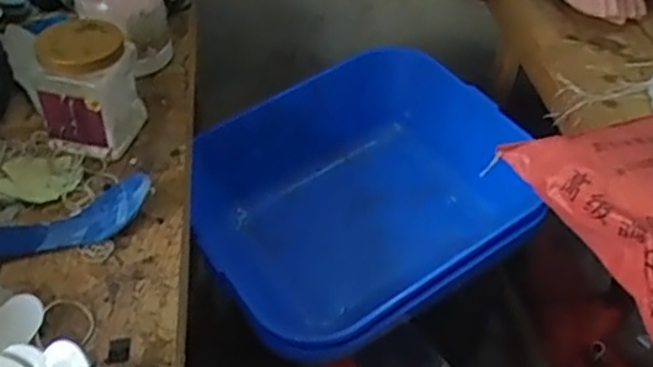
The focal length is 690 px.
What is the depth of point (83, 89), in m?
0.968
